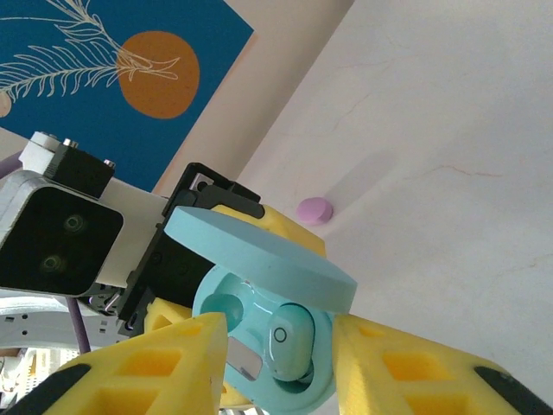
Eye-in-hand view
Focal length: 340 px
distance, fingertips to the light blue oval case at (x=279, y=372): 0.012 m
